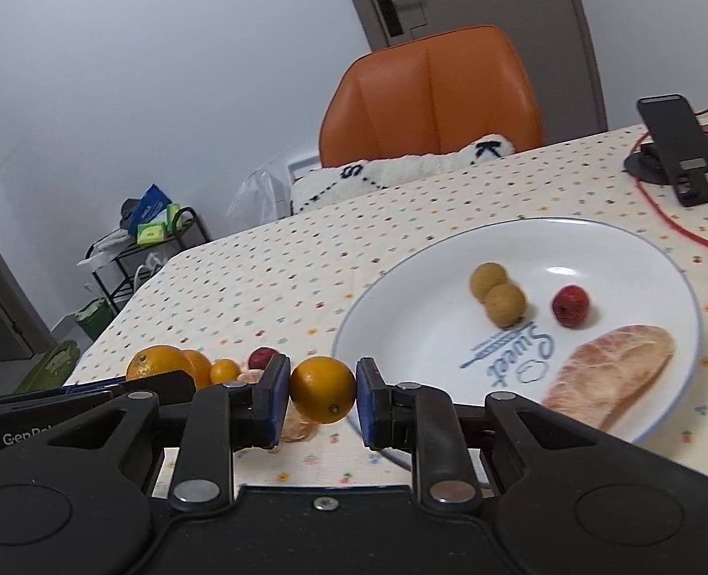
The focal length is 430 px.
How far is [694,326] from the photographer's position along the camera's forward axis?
6.40 inches

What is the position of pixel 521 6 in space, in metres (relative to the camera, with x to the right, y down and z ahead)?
(0.673, -1.070, 1.338)

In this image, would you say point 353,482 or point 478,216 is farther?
point 478,216

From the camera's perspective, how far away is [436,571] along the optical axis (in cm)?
4.4

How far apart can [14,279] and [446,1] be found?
281.0cm

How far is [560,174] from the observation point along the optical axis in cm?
41.8

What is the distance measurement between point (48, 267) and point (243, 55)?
1.839 metres

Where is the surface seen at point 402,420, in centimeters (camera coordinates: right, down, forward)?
(1.1, 3.1, 9.7)

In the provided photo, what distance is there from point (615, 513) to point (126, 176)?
2.251m

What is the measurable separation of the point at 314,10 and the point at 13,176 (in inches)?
77.27

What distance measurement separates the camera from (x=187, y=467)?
6.2 centimetres

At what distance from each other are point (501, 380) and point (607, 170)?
0.301 m

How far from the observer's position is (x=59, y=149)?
181.8 centimetres

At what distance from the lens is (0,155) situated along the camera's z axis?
184.5 cm

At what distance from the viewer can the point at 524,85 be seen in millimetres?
622

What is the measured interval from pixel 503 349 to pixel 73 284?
9.025 ft

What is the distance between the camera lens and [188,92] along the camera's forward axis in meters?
1.651

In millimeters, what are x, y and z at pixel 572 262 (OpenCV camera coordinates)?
(147, -15, 266)

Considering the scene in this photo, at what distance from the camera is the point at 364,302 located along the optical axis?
28.5 cm

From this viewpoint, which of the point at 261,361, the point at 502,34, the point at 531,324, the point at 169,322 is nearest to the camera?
the point at 531,324

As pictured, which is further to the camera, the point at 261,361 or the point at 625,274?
the point at 261,361

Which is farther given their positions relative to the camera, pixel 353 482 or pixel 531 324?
pixel 531 324

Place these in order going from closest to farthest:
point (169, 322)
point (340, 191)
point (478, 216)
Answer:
point (478, 216)
point (169, 322)
point (340, 191)
